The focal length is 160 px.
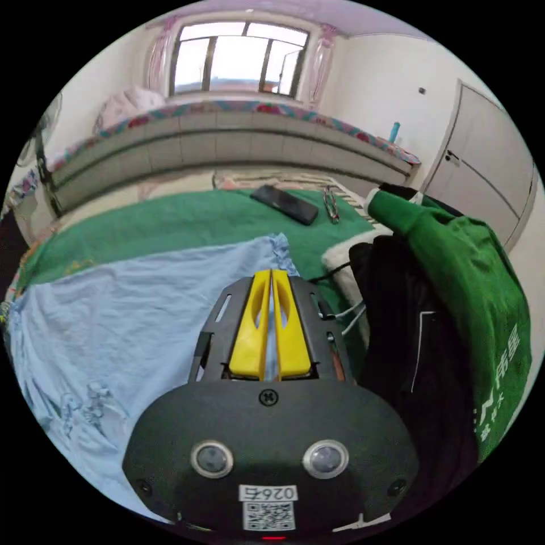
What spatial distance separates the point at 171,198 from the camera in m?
0.43

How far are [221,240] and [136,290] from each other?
21.5cm

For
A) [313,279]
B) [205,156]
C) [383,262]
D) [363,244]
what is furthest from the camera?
[205,156]

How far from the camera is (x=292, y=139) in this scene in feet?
3.18

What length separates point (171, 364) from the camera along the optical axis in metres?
0.19

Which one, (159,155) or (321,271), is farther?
(159,155)

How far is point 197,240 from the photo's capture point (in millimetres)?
341

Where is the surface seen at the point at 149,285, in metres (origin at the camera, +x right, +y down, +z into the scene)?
(-0.244, 0.021, 0.256)

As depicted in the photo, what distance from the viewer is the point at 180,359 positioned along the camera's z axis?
194 mm

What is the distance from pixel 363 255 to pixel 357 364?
0.19 meters

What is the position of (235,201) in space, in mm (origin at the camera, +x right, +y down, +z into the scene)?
(-119, -226, 452)

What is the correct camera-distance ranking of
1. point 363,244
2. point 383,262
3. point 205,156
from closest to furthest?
point 383,262 → point 363,244 → point 205,156

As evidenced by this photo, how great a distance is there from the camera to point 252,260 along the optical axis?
1.048 ft

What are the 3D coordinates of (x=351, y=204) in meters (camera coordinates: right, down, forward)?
(0.319, -0.294, 0.575)

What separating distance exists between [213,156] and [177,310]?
3.990 ft

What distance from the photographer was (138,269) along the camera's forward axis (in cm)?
26.9

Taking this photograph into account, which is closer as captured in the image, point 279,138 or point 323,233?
point 323,233

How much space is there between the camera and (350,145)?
41.62 inches

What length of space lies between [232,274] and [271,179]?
0.54m

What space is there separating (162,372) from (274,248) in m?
0.31

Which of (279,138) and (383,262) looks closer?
(383,262)

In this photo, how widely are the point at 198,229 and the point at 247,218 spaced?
13.3 cm
